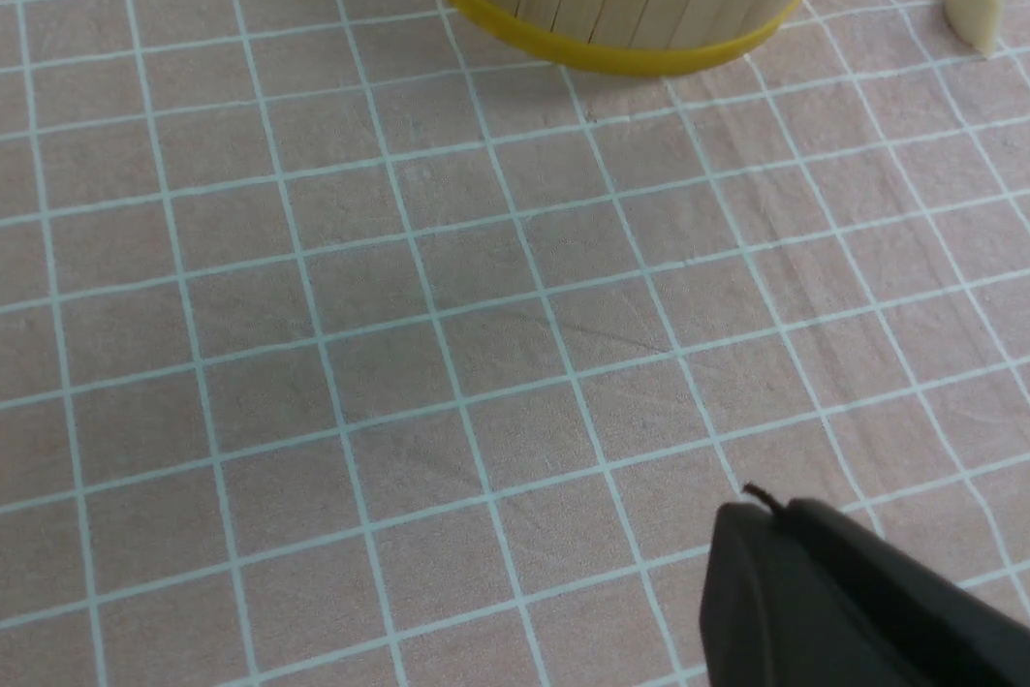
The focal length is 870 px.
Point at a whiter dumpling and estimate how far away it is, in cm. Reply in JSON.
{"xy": [980, 24], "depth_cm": 48.2}
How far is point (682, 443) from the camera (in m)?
0.35
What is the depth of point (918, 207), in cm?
42.4
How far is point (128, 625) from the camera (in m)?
0.30
